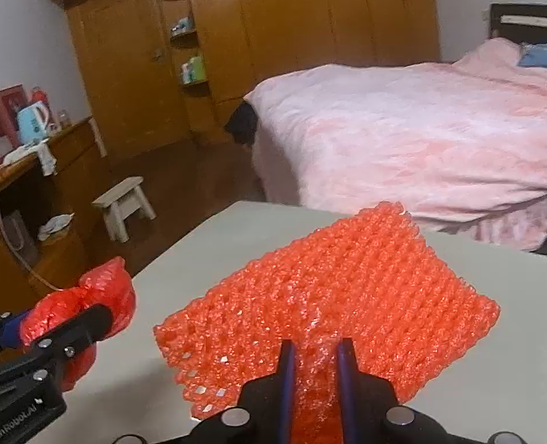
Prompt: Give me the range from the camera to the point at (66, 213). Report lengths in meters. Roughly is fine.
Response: 1.66

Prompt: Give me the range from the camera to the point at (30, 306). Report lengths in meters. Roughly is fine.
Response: 1.10

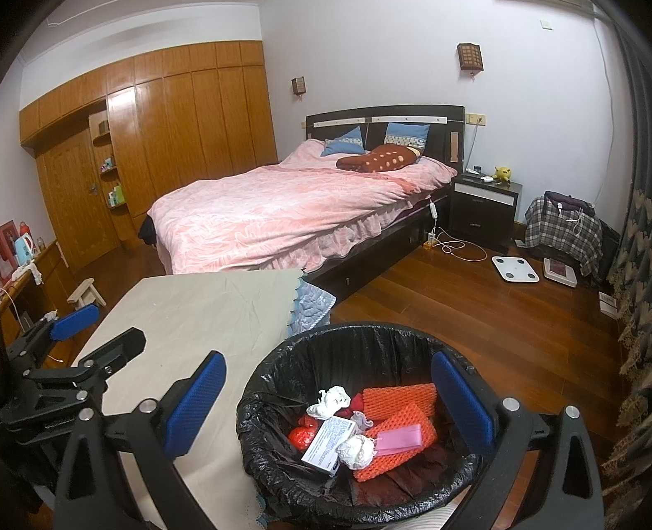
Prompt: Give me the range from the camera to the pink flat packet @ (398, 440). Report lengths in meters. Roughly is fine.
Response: 0.31

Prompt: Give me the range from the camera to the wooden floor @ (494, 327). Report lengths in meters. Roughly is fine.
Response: 0.98

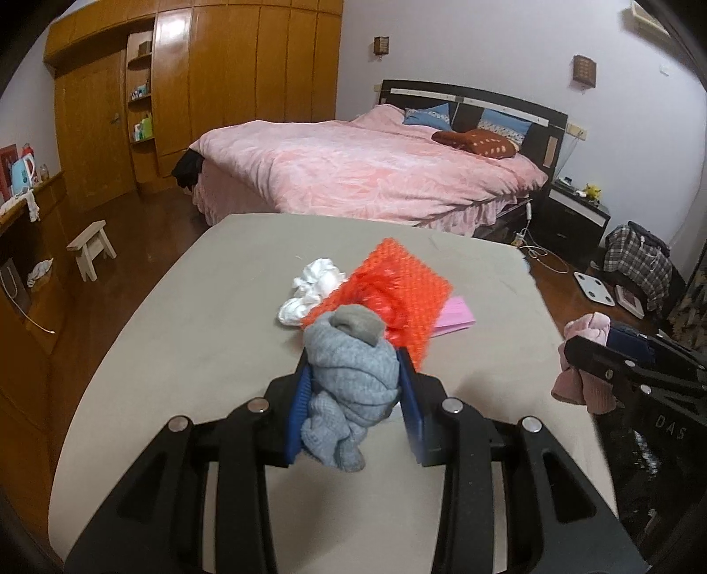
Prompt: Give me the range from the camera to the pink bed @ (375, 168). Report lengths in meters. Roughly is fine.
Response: 0.72

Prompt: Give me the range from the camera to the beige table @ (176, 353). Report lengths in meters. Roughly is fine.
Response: 0.24

